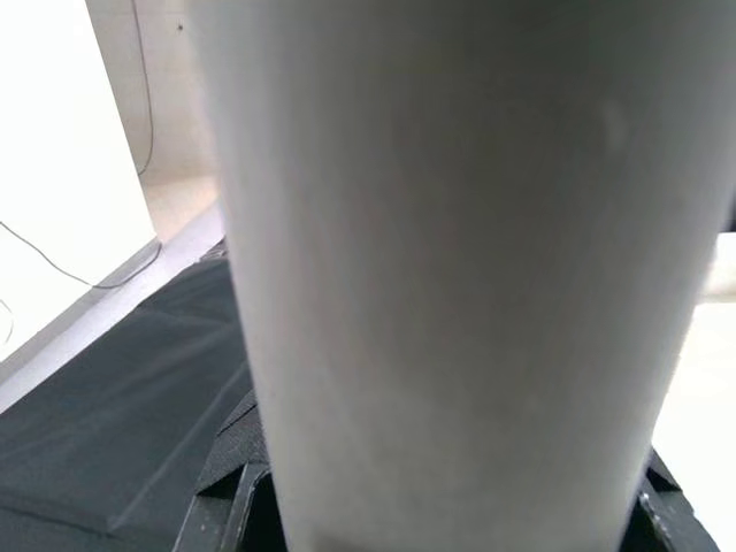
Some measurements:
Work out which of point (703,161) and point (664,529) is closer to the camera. point (703,161)
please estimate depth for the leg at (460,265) ~1.6 inches
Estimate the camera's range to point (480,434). ~2.0 inches
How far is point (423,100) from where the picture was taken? ~1.5 inches
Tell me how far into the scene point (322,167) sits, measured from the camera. ~1.7 inches
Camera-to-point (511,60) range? ~1.4 inches
